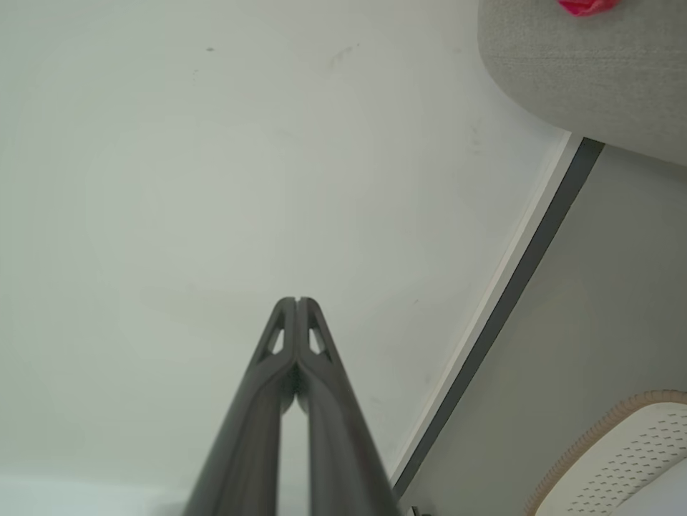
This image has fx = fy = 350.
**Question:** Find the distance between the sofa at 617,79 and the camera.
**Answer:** 23.0 cm

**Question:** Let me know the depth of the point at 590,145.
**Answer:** 57.4 cm

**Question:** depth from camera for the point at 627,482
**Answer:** 40.8 cm

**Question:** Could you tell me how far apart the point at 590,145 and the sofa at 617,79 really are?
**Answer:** 40.6 cm

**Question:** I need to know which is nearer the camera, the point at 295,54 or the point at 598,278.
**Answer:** the point at 295,54

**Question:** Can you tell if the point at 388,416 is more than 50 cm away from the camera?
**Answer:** yes

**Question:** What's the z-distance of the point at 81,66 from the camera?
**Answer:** 41.4 cm

